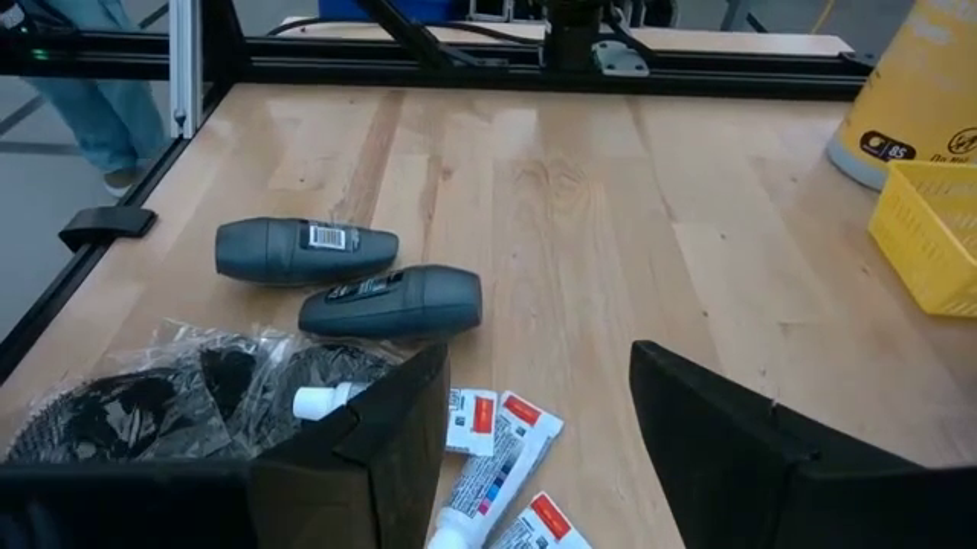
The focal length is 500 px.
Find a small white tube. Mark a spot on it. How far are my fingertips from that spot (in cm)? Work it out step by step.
Where the fingertips would meet: at (538, 362), depth ≈ 10.9 cm
Small white tube: at (493, 478), depth ≈ 23.8 cm
Forward = object depth - fingertip depth = 23.8 - 10.9 = 12.9 cm
Right of the fingertips ≈ -0.9 cm
Down from the fingertips ≈ 7.8 cm
Straight-line distance = √(forward² + right² + down²) = √(12.9² + (-0.9)² + 7.8²) = 15.1 cm
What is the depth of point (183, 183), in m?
0.407
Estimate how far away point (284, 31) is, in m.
0.593
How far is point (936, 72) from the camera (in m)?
0.365
